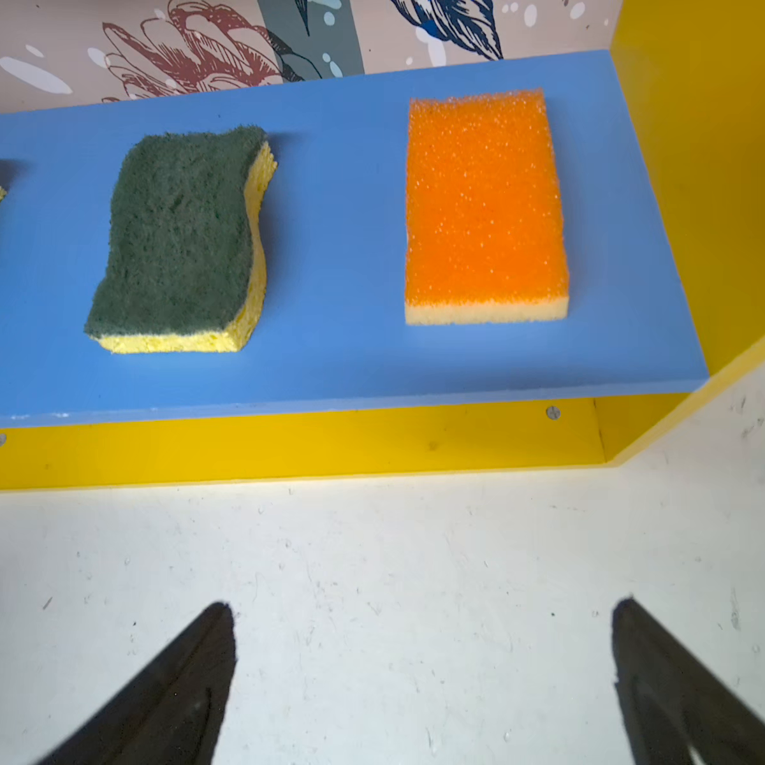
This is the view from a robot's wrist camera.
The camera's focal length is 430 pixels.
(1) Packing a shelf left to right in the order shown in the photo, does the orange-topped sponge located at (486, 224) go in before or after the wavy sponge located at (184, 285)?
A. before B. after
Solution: B.
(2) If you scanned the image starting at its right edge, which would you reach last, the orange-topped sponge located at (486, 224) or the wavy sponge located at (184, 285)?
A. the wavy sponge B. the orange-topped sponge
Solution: A.
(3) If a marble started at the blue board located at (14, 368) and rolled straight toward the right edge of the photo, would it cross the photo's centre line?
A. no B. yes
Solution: B.
